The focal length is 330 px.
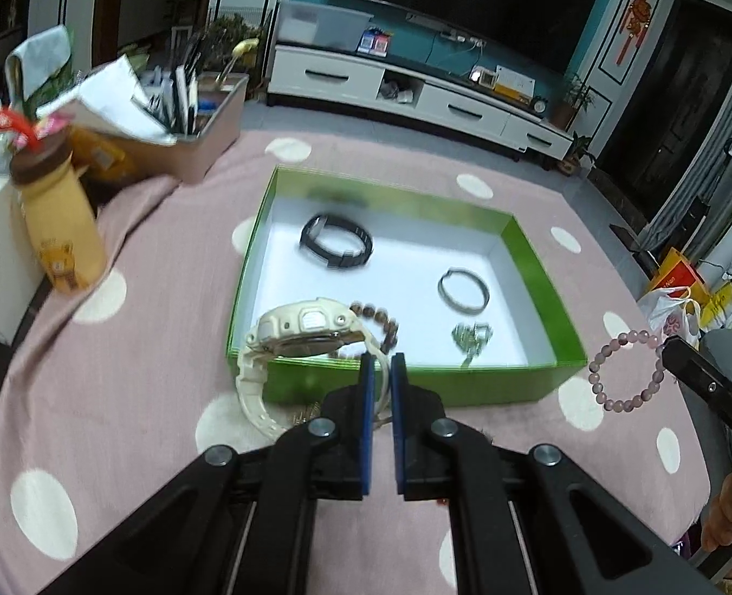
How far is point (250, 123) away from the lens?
1.425m

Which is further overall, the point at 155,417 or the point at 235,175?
the point at 235,175

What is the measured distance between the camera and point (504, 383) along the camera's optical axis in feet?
0.757

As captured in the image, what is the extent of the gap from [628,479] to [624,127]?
3.052 m

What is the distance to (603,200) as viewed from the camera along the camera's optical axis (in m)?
2.189

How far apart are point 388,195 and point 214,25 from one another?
180.3 centimetres

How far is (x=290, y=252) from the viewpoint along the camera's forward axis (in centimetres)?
32.9

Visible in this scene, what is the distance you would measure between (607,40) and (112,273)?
2.936 meters

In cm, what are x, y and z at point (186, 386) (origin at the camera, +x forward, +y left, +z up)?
(21.8, 13.5, -6.8)

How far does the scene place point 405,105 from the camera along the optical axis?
1657 mm

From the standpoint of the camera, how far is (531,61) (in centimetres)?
161.7

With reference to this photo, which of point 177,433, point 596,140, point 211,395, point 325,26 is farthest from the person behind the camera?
point 596,140

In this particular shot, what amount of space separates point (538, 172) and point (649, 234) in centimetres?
97.8

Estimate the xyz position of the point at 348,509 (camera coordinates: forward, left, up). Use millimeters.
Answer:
(194, 13, -145)

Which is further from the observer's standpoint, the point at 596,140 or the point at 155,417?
the point at 596,140

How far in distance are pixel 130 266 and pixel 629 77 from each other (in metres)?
3.174

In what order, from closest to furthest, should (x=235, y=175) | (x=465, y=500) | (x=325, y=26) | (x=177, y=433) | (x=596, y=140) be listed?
(x=465, y=500) < (x=177, y=433) < (x=235, y=175) < (x=325, y=26) < (x=596, y=140)

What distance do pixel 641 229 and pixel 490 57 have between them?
1722mm

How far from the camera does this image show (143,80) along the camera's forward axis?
0.333 metres

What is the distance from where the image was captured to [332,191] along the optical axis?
324 millimetres

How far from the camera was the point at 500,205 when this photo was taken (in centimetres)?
52.5

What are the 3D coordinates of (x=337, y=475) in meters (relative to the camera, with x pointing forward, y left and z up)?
(0.070, 0.007, -0.042)

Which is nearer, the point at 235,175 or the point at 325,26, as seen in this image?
the point at 235,175
